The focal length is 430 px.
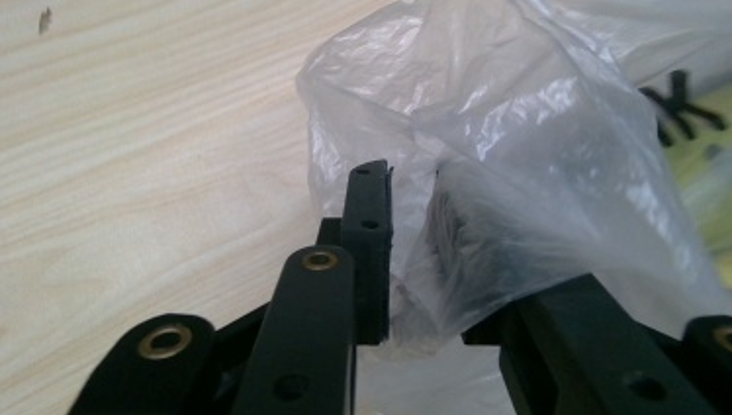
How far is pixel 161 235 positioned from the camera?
0.621 ft

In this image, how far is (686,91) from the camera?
20.8cm

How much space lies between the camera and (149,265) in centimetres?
18.5

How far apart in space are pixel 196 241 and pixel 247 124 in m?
0.060

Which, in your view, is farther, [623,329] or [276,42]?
[276,42]

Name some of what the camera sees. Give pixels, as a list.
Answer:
- film (498, 159)

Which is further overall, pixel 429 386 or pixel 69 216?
pixel 69 216

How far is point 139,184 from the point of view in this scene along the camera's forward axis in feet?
0.643

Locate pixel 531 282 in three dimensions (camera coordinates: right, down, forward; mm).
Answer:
(28, 13, 71)

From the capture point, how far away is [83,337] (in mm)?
176

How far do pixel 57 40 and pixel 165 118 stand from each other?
7.4 centimetres

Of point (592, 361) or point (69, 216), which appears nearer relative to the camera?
point (592, 361)

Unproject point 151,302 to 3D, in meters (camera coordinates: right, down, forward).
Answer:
(-0.089, 0.039, 0.181)

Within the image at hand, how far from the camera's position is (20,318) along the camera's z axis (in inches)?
7.03

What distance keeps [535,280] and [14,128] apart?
239mm

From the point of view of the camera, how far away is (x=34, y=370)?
0.567 ft

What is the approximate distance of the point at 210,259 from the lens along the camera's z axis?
0.611 ft
